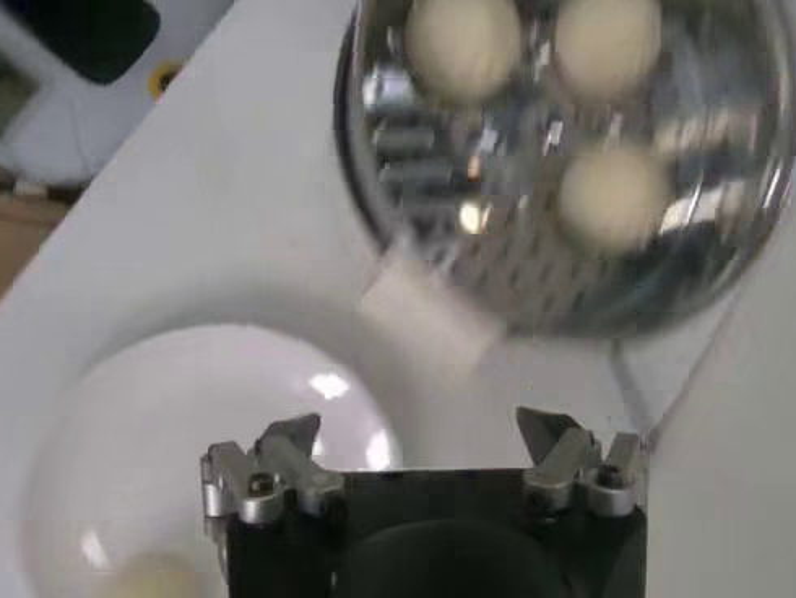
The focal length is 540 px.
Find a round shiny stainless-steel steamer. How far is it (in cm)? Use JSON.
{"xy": [458, 169], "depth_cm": 36.8}
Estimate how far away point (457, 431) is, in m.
0.53
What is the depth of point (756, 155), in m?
0.35
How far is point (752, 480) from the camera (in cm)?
58.3
